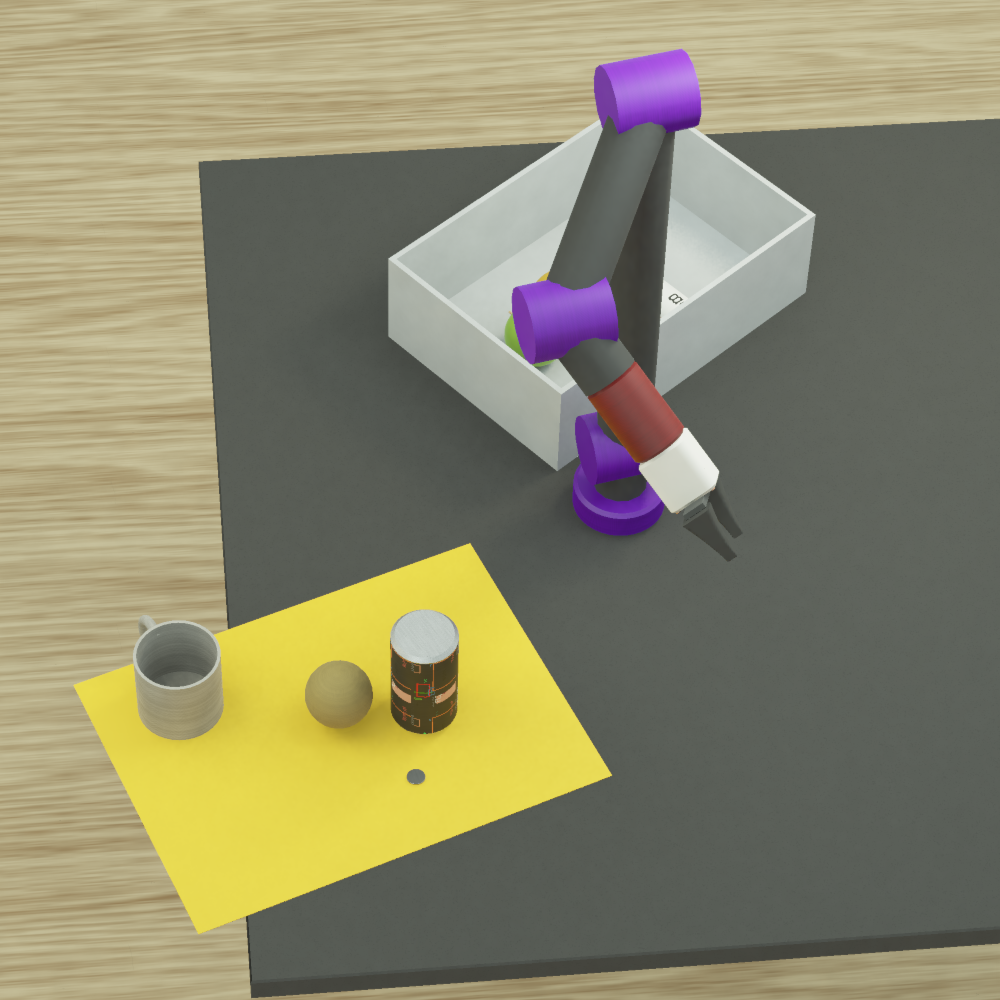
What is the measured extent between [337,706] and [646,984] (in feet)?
3.470

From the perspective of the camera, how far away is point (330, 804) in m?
3.394

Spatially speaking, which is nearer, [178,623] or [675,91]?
[675,91]

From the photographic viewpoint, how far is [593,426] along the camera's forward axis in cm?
354.1

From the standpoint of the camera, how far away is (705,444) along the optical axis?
370.3cm

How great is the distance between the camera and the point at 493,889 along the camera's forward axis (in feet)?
10.943

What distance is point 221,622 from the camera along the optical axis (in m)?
4.676

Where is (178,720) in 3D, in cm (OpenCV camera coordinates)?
(-31.2, 21.4, 341.4)

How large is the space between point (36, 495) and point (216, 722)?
1.423 m

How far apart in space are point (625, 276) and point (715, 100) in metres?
2.040

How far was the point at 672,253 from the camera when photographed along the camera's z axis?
3.878 meters

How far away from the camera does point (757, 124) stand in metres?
5.314

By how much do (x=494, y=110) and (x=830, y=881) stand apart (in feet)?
7.259

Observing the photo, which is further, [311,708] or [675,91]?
[311,708]

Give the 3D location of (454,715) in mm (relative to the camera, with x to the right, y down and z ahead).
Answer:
(-45, 211, 3453)

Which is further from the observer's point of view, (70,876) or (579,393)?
(70,876)

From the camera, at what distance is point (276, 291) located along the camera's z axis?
383.2 centimetres
